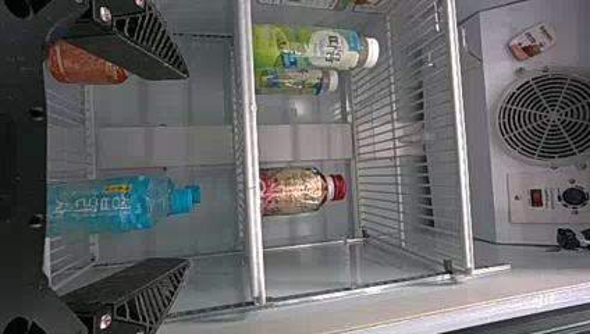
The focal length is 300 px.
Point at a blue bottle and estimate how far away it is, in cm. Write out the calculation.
Location: (112, 205)
Edge pixels: (121, 178), (125, 231)
Apparent size = √((125 − 121)² + (231 − 178)²) = 53 px
Physical size ≈ 6.0 cm
Depth = focal length × physical size / apparent size = 300 × 6.0 / 53 = 34.0 cm
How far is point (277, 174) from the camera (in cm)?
39.9
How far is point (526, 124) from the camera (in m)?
0.558
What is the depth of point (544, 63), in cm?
55.1
